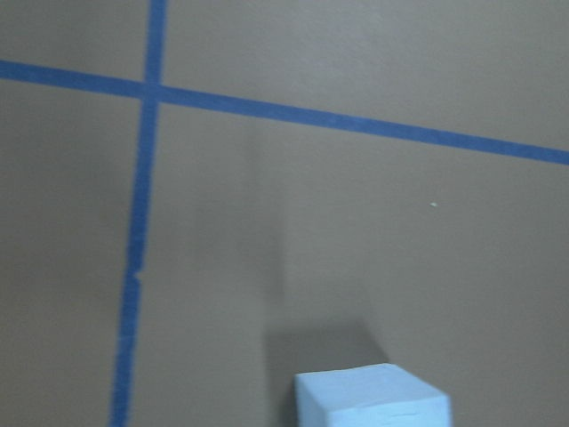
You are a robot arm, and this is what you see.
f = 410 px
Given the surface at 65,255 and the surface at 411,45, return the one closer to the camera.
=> the surface at 65,255
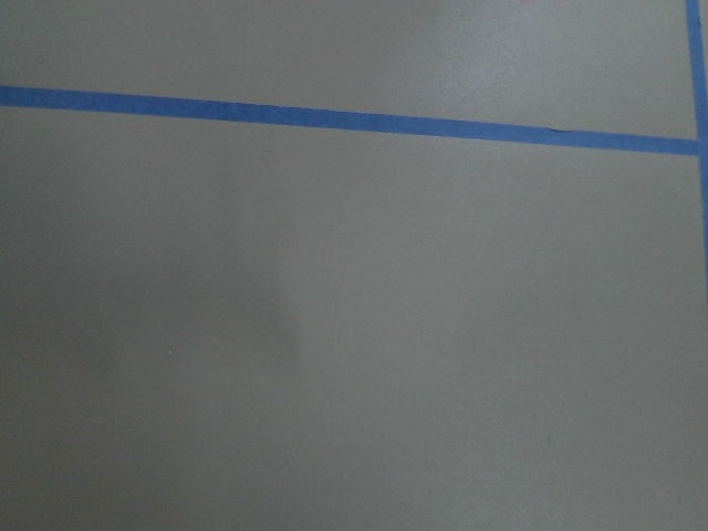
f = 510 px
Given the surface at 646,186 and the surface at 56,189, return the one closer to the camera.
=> the surface at 56,189
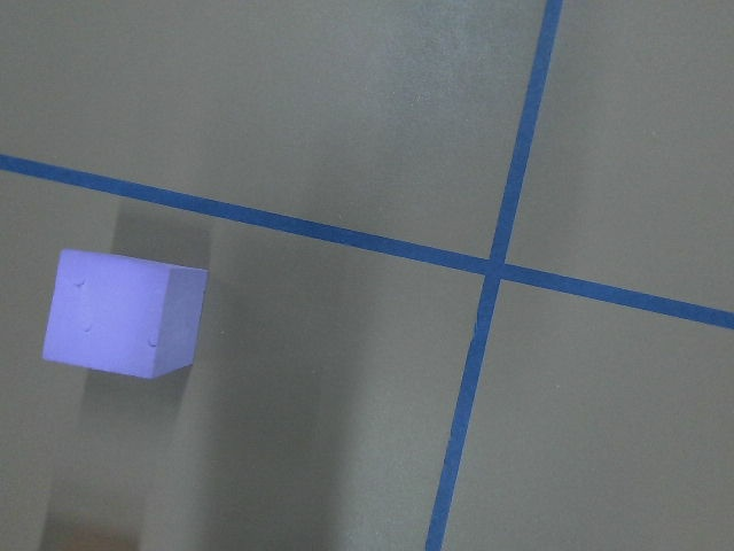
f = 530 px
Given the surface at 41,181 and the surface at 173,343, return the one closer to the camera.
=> the surface at 173,343
